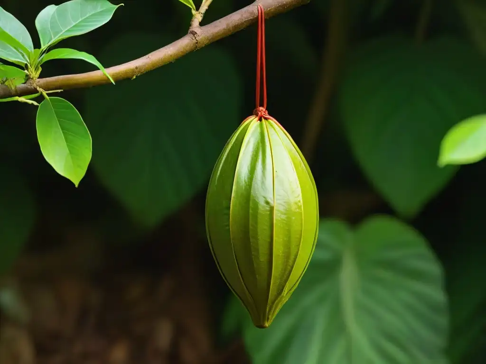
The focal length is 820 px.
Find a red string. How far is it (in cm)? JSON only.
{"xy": [261, 62], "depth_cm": 64.8}
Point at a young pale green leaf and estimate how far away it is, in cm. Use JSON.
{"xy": [64, 138], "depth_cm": 60.7}
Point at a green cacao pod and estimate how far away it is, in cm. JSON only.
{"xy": [262, 216], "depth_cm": 60.1}
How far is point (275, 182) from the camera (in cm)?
60.2
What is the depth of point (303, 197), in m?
0.62
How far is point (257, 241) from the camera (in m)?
0.60
